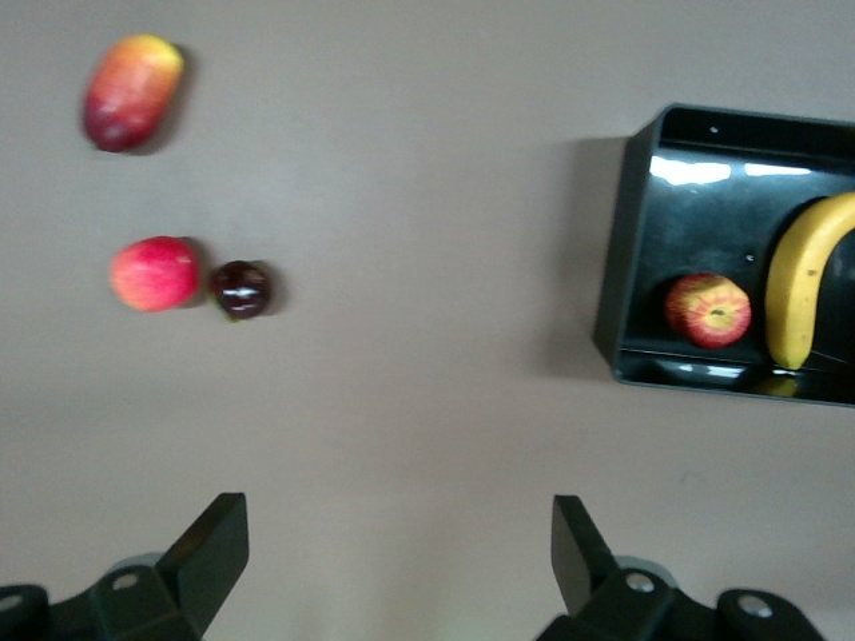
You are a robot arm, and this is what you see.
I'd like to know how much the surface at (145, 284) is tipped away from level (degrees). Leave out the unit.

14

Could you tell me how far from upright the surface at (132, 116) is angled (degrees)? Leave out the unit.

54

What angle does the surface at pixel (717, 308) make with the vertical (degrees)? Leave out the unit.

89

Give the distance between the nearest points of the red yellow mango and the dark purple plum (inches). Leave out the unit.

5.5

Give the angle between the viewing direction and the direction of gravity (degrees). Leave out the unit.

12

